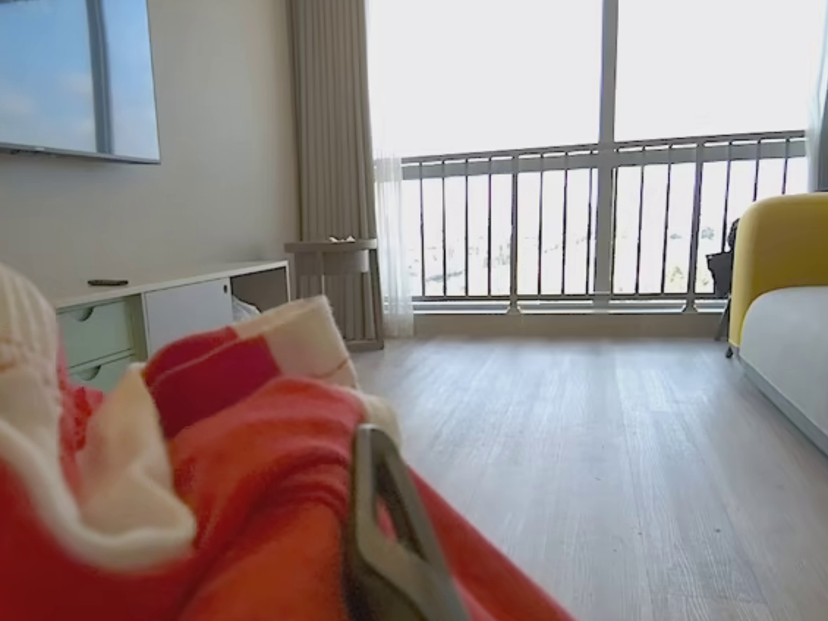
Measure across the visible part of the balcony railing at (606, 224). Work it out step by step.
Actual size ~ 79.5 cm
Edges: (601, 147), (613, 308)
Size in pixels = sqrt((613 - 601)**2 + (308 - 147)**2) = 161 px
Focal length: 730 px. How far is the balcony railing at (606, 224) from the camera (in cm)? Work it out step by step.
Depth = focal length * actual size / size in pixels = 730 * 79.5 / 161 = 360.5 cm
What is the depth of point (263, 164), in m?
3.452
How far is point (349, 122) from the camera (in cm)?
363.8
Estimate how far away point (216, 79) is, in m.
3.076
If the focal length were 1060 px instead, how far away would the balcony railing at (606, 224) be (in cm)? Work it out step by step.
Depth = focal length * actual size / size in pixels = 1060 * 79.5 / 161 = 523.4 cm
